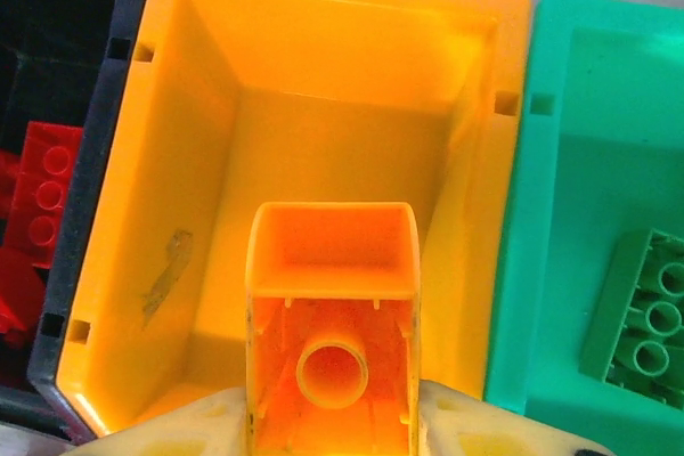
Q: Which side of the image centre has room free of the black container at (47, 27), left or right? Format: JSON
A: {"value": "right"}
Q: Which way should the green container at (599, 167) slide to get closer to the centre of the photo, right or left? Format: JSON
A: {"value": "left"}
